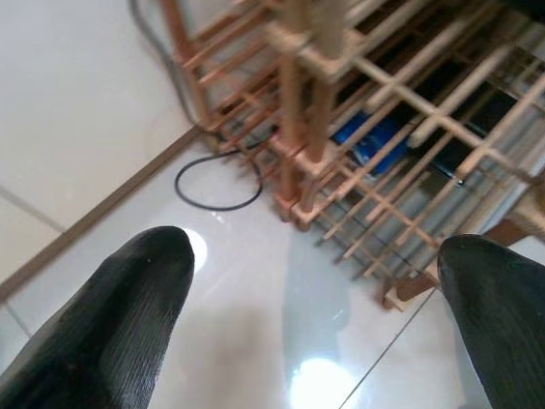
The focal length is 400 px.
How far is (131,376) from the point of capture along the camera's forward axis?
0.07m

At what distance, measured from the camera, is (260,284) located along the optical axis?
2.352 feet

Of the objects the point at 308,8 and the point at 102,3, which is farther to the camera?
the point at 102,3

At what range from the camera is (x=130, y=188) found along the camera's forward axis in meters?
0.73

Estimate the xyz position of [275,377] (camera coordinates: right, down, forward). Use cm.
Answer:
(0.5, 29.2, 66.0)

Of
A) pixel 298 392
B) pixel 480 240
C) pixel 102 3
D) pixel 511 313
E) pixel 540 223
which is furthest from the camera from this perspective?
pixel 298 392

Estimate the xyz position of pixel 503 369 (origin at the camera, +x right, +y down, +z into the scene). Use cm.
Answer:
(4.3, 3.1, 7.2)

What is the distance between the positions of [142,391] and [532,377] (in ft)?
0.23

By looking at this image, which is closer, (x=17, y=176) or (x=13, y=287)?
(x=17, y=176)

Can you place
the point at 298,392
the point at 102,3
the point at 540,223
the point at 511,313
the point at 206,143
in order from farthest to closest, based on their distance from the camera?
the point at 206,143, the point at 298,392, the point at 102,3, the point at 540,223, the point at 511,313

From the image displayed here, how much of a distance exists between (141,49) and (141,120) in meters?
0.12

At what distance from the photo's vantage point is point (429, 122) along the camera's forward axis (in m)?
0.29

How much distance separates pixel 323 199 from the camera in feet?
2.15

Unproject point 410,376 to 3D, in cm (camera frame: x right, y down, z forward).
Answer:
(22.9, 28.7, 64.4)

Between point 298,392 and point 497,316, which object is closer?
point 497,316

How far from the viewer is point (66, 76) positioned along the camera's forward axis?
45.9cm

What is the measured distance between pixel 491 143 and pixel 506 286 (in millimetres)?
251

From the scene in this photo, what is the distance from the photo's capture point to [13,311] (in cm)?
70.0

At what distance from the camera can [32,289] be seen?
71.3 cm

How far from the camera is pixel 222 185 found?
0.78 m

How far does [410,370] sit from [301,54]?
0.56 meters

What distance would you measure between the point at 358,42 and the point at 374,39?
1.2 cm

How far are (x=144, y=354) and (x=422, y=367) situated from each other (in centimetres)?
68.3
